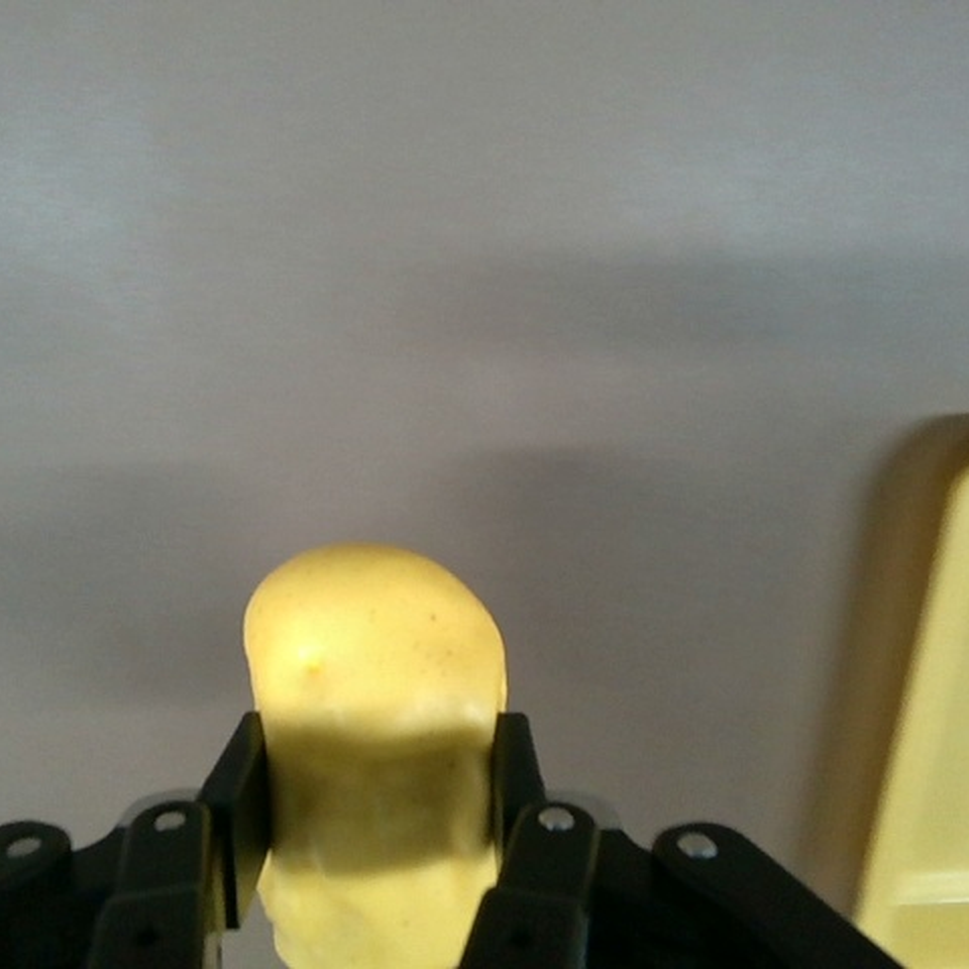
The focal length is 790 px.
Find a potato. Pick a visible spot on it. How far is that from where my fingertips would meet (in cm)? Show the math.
Where the fingertips would meet: at (385, 788), depth ~ 16.4 cm
Potato: at (376, 758), depth ~ 12.9 cm
Forward = object depth - fingertip depth = 12.9 - 16.4 = -3.5 cm
Right of the fingertips ~ 0.1 cm
Down from the fingertips ~ -1.9 cm
Total distance = sqrt(forward**2 + right**2 + down**2) = sqrt((-3.5)**2 + 0.1**2 + (-1.9)**2) = 4.0 cm
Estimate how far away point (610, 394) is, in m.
0.28
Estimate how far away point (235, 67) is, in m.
0.24
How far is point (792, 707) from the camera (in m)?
0.31
